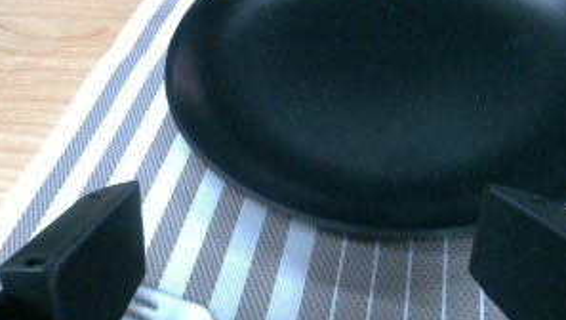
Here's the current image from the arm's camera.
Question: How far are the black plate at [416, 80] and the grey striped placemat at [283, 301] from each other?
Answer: 13.1 cm

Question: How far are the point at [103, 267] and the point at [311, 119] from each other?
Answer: 14.4 cm

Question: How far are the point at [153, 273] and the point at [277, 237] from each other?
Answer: 5.3 cm

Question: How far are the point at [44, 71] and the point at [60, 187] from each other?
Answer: 9.8 cm

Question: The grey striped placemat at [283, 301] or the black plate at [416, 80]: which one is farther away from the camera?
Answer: the black plate

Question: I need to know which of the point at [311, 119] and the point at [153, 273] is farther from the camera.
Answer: the point at [311, 119]

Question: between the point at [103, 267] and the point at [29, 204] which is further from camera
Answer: the point at [29, 204]

